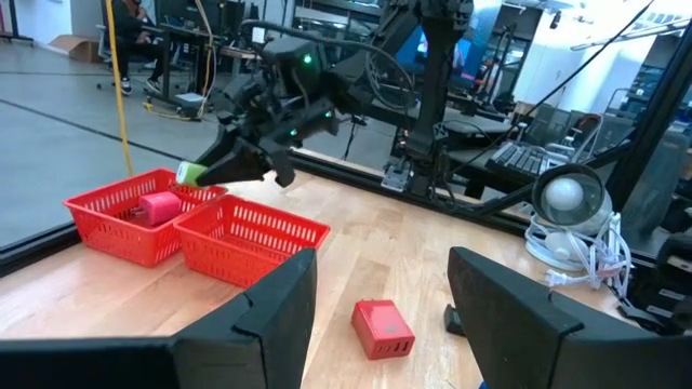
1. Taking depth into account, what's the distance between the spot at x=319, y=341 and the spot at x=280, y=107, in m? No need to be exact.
0.29
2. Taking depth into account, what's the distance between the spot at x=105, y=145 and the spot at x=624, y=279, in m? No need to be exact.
3.45
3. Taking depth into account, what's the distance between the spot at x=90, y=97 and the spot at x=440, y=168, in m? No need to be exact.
4.61
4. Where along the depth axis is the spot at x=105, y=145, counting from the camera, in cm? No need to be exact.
290
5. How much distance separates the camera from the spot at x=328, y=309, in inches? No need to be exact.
15
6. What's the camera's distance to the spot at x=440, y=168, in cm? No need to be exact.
74
